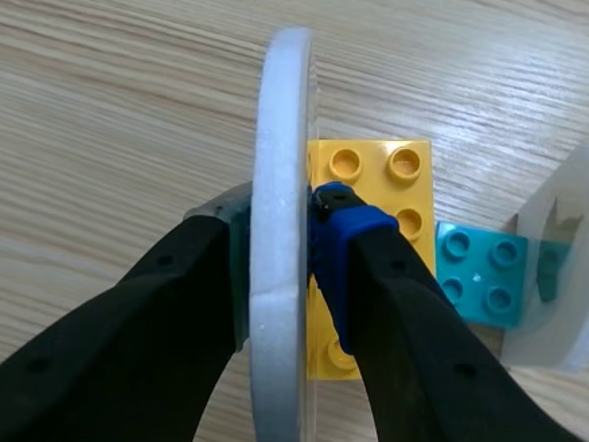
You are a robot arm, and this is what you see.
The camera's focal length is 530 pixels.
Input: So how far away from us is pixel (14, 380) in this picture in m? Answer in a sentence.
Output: The range from the camera to pixel (14, 380) is 0.066 m.
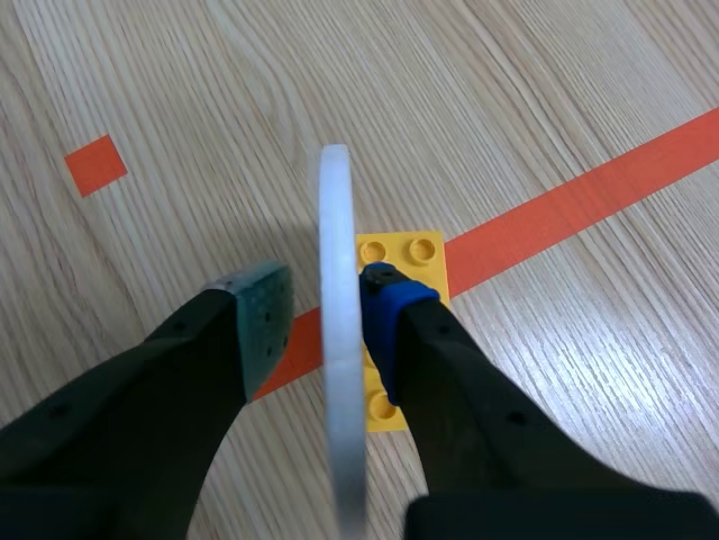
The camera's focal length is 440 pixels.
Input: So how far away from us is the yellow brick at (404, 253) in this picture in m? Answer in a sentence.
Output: The range from the camera to the yellow brick at (404, 253) is 0.160 m.
